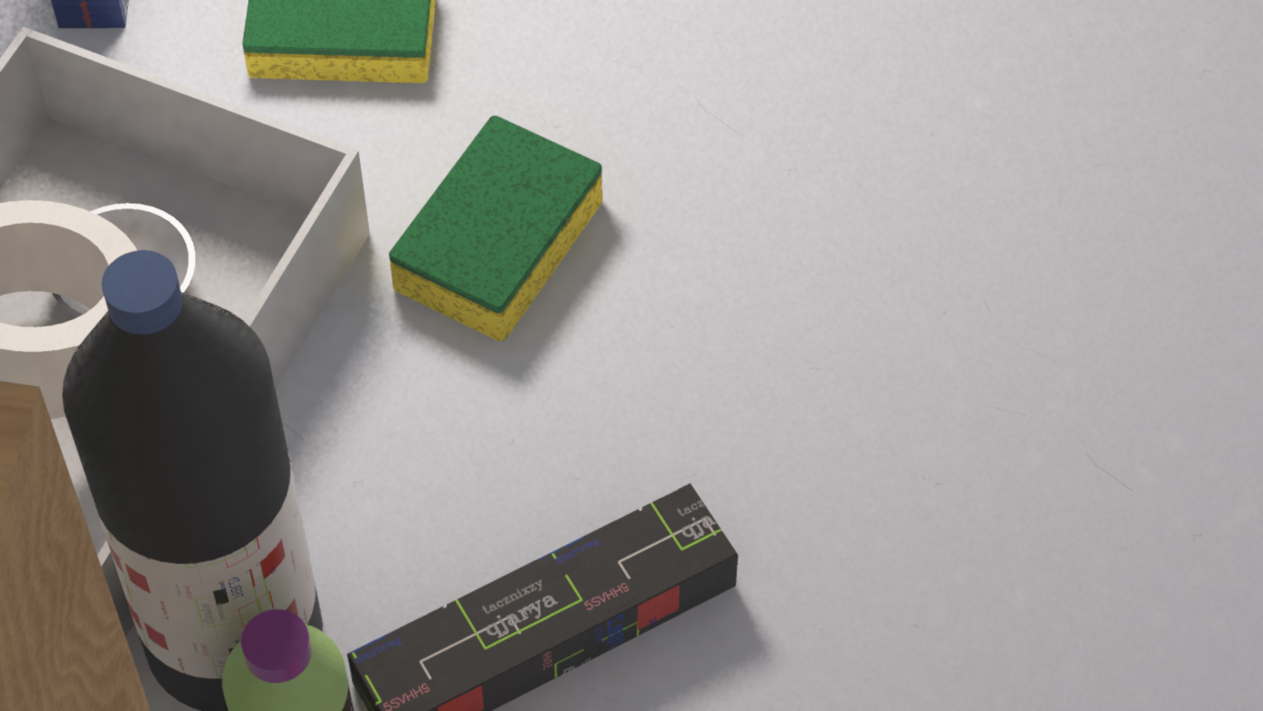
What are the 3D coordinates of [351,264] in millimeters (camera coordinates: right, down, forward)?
(-150, -49, 1473)

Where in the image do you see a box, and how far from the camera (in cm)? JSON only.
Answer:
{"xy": [551, 613], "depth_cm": 132.3}

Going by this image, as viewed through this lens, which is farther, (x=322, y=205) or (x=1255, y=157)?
(x=1255, y=157)

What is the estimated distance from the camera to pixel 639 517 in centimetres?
135.1

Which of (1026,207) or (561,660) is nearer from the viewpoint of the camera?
(561,660)

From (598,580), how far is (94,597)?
1.597 ft

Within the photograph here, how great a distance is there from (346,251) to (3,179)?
0.20 meters

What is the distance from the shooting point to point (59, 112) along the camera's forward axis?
151.1 centimetres

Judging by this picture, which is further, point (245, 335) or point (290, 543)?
point (290, 543)

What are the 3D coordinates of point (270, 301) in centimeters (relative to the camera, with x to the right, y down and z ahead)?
(-18.1, -2.7, 137.7)

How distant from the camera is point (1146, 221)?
1489 millimetres

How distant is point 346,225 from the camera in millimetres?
1444

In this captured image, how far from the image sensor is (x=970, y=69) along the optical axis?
1544 mm

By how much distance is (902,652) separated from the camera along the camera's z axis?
4.430ft

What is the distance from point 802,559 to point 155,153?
0.42m

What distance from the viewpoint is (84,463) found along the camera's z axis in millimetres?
1164

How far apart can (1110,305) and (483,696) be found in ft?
1.32

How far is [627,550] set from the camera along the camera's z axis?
4.401 feet
